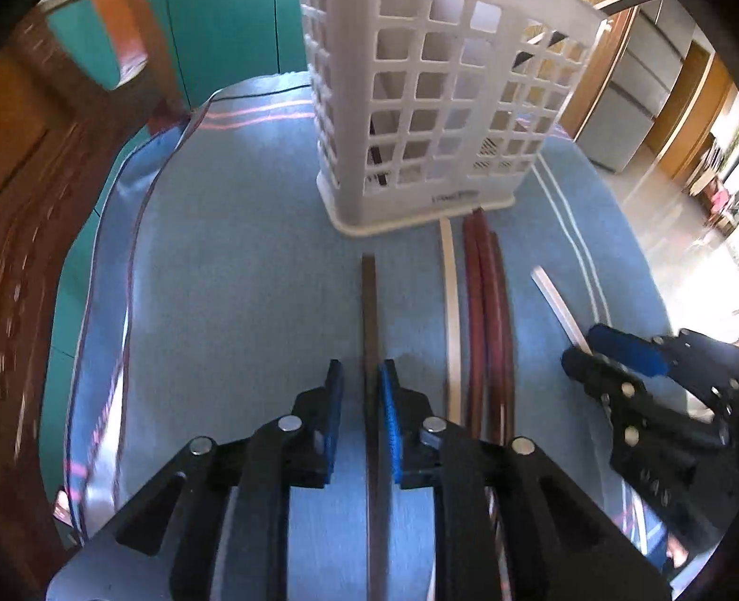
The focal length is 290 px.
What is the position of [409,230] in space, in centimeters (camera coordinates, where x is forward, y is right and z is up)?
(16.6, 2.3, 4.1)

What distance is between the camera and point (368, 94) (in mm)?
86

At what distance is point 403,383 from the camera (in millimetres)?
127

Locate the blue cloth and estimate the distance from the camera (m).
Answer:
[230, 276], 0.137 m

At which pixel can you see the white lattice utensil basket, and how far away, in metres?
(419,111), 0.099 metres

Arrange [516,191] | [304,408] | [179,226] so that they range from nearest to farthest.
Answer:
[304,408] → [179,226] → [516,191]

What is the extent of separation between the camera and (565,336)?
141 millimetres

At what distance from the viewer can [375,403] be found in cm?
12.2

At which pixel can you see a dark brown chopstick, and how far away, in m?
(369, 314), 0.140 m

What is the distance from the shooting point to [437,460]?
6.7 centimetres

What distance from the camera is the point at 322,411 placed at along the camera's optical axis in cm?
8.6

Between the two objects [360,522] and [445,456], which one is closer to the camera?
[445,456]

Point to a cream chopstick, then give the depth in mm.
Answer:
[451,300], 145 mm

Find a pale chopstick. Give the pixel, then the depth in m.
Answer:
(558, 304), 0.147 m

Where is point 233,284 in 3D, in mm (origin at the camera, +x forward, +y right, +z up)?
(135, -68, 8)

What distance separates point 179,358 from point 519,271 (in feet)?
0.619

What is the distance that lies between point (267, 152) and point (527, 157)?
0.555 feet

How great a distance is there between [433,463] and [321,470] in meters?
0.029

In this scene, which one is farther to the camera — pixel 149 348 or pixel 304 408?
pixel 149 348

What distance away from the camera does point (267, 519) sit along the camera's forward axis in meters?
0.043

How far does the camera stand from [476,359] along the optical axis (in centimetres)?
13.1

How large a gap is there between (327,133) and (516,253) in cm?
12.9
